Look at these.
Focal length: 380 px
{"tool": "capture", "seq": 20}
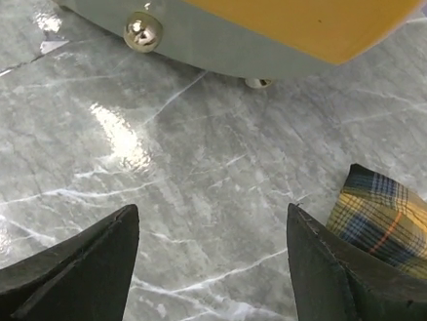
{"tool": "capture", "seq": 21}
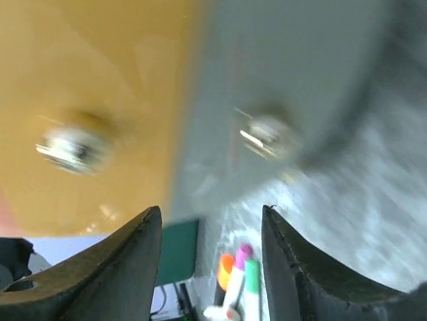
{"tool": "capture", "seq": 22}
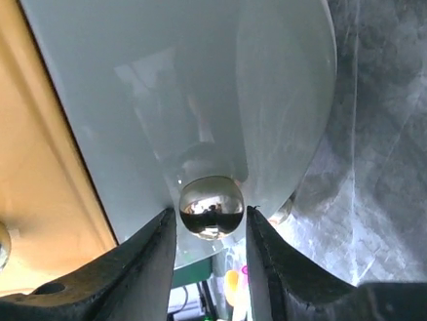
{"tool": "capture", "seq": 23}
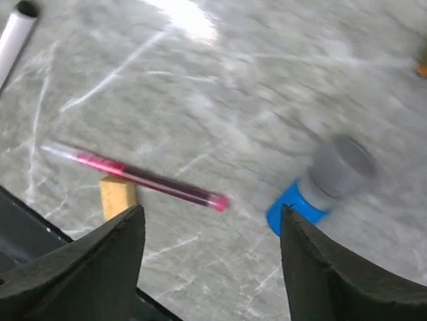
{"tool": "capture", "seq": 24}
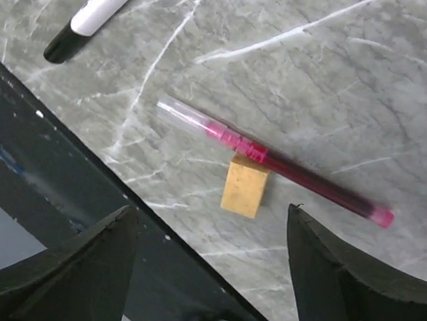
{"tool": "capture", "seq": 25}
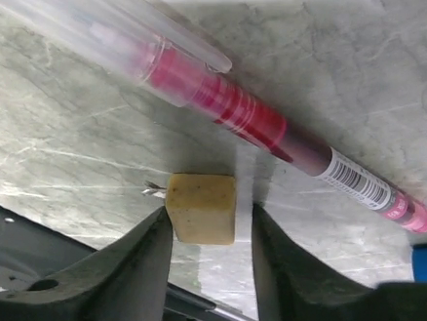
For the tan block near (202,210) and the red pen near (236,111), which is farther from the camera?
tan block
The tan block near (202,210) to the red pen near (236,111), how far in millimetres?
45
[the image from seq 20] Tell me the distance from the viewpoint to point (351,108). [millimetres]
305
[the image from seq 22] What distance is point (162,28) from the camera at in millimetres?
89
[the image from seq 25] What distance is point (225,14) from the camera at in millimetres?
74
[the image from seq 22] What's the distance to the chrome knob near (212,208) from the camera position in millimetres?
130
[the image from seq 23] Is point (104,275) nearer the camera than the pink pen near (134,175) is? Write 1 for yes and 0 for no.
1
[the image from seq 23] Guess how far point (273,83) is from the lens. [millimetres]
217
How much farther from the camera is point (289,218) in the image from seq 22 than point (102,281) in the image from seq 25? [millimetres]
155
